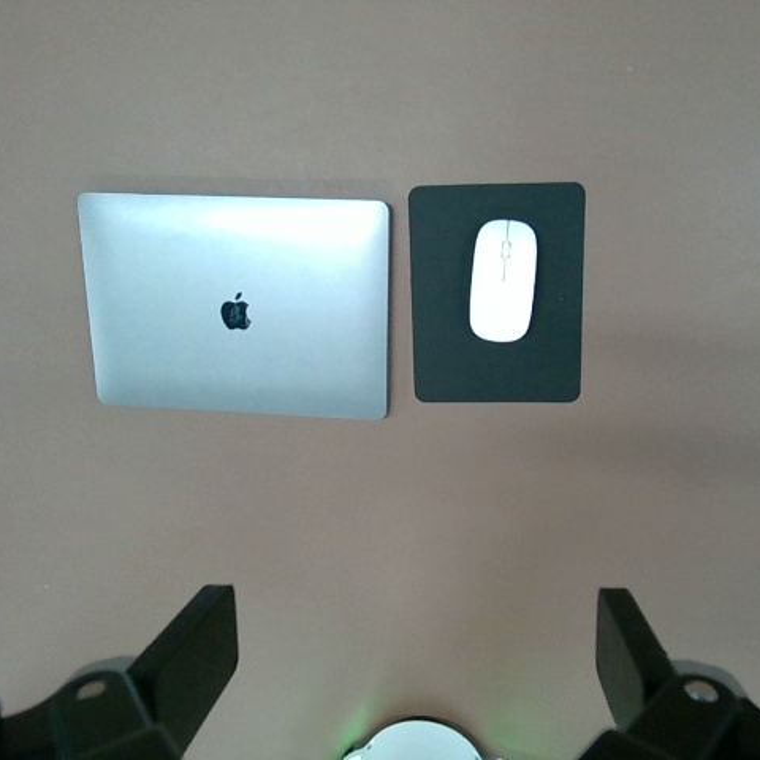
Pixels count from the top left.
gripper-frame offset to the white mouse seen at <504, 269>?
Right: 5.5 cm, up: 13.4 cm and forward: 41.4 cm

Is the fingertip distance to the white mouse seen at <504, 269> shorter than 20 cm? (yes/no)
No

